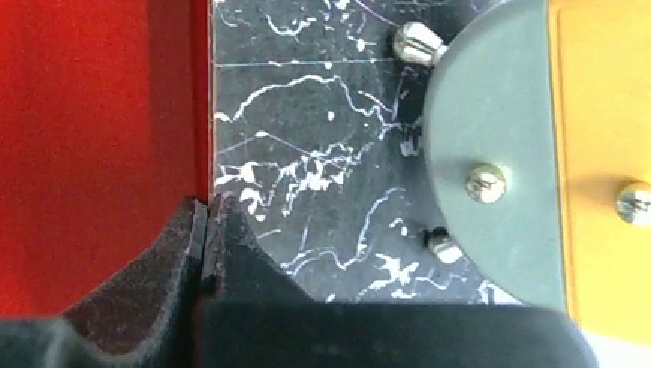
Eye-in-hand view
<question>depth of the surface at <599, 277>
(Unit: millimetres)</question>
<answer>Around 398mm</answer>
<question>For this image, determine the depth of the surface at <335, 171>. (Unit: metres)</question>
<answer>Around 0.358m</answer>
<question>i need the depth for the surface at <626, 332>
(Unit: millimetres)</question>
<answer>Around 415mm</answer>
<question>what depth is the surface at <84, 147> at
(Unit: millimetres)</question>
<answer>Around 157mm</answer>
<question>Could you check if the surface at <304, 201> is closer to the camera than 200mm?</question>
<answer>Nope</answer>
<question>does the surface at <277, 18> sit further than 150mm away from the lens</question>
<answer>Yep</answer>
